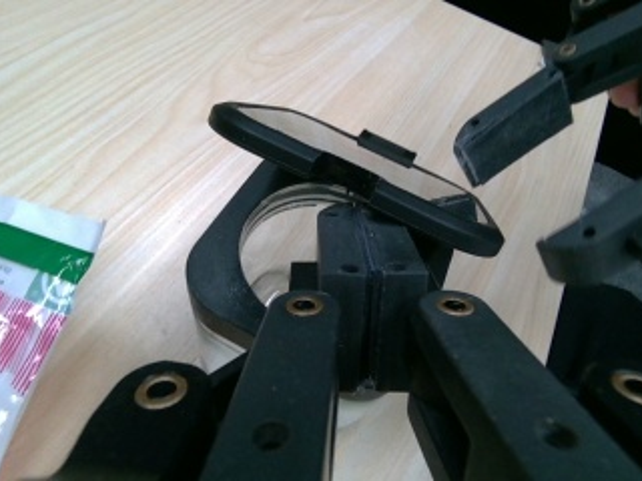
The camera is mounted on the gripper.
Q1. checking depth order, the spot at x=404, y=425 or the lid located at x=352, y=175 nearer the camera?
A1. lid located at x=352, y=175

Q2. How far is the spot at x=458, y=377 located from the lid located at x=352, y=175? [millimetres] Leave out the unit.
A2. 68

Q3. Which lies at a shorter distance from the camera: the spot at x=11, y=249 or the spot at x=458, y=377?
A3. spot at x=458, y=377

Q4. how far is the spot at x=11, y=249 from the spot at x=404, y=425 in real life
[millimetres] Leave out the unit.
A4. 171

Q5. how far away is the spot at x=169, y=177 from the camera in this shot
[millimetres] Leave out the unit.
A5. 250

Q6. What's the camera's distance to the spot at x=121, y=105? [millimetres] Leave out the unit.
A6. 276

